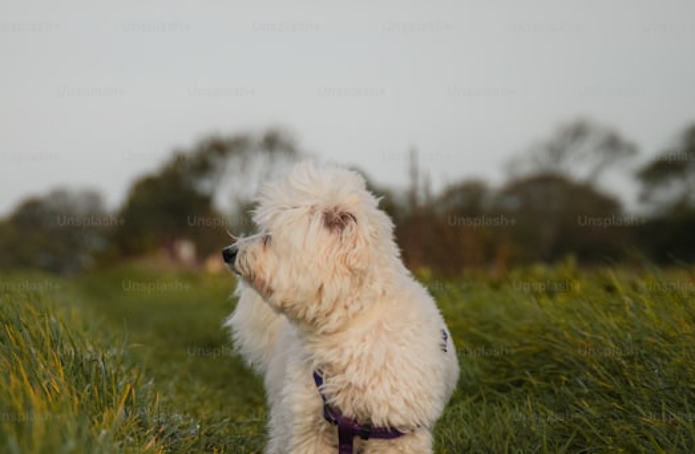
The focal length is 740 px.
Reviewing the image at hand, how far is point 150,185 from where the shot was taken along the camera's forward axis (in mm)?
51745

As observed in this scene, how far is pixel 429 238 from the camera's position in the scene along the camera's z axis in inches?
525

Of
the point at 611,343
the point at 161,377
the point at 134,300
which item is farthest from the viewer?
the point at 134,300

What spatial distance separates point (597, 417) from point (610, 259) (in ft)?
6.08

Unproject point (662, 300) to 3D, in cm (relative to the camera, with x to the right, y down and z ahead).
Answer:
(235, 59, 604)

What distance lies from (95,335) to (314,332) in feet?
7.77

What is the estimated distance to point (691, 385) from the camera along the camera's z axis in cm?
449

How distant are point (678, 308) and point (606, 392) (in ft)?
2.97

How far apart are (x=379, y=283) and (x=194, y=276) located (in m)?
22.1

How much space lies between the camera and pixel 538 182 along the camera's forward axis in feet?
159

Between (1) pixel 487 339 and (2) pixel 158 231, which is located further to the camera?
(2) pixel 158 231

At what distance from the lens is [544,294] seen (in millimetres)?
7893

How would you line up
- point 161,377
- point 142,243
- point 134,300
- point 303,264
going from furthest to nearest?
point 142,243, point 134,300, point 161,377, point 303,264

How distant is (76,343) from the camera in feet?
15.1

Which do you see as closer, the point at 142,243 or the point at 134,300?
the point at 134,300

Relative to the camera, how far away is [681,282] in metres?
6.67

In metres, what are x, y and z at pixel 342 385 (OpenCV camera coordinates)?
(-0.03, 0.91, 4.22)

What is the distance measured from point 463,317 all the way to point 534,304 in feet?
2.84

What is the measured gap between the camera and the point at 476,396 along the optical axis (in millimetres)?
6124

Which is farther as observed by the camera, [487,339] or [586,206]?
[586,206]

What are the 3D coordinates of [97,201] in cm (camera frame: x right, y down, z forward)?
(-2198, -235, 6348)

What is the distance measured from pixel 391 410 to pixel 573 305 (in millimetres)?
2971

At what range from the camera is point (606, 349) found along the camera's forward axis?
17.5ft
